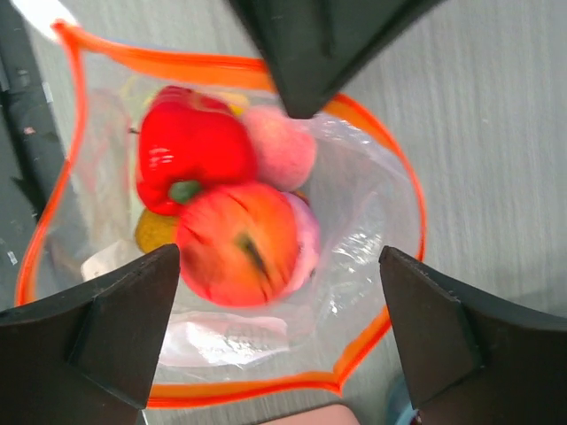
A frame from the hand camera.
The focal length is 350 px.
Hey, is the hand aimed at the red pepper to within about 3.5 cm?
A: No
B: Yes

A

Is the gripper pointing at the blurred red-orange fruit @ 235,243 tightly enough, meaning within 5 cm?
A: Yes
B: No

A

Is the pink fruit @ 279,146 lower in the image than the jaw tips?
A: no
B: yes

A

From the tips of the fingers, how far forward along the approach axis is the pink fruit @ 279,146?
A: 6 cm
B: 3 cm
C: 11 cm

C

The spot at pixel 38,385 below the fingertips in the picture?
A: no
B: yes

B

